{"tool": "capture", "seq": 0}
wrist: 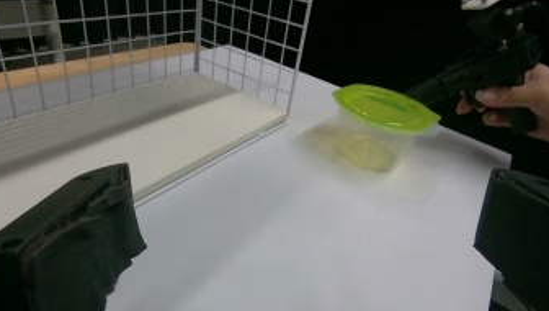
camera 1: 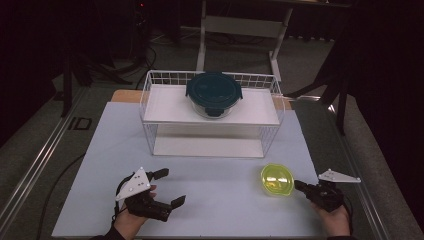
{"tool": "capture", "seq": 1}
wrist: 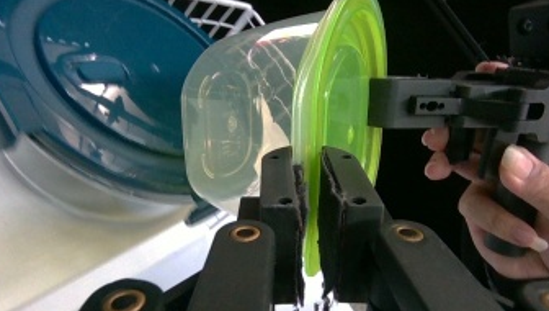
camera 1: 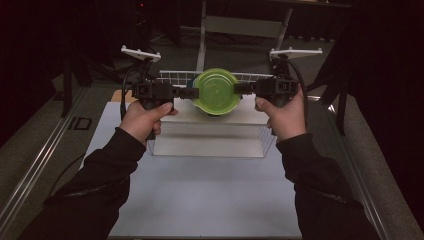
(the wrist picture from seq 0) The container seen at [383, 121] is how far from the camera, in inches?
13.7
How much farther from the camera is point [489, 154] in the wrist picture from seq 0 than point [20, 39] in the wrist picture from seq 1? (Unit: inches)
12.4
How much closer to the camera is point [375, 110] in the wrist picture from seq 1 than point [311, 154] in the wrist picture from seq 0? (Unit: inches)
8.5
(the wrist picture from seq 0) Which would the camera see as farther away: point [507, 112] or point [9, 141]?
point [507, 112]
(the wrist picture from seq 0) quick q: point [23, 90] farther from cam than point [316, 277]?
Yes
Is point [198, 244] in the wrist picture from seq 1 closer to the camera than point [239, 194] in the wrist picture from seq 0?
No
